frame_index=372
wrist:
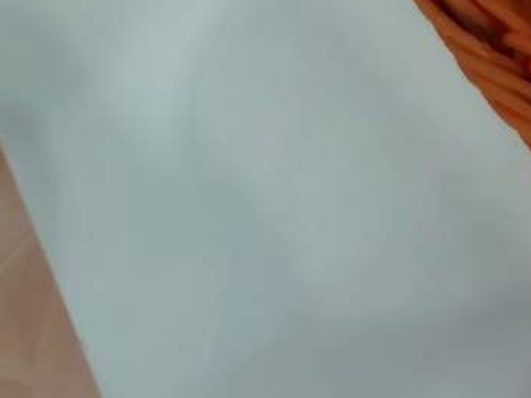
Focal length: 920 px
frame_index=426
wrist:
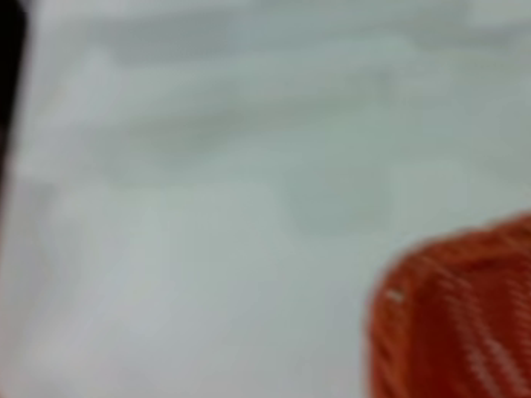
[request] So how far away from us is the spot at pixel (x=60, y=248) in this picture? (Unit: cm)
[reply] Roughly 52.6 centimetres.
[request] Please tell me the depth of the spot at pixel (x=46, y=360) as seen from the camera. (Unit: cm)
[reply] Roughly 47.2 centimetres.
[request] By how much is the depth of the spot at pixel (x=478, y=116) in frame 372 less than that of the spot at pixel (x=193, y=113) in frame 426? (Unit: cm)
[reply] 33.0 centimetres.
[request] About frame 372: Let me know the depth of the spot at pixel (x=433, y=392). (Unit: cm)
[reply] Roughly 25.6 centimetres.
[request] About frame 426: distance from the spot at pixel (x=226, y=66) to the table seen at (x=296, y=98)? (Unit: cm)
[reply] Roughly 7.5 centimetres.
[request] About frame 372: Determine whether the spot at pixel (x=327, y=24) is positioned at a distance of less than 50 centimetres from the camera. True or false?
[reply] True.
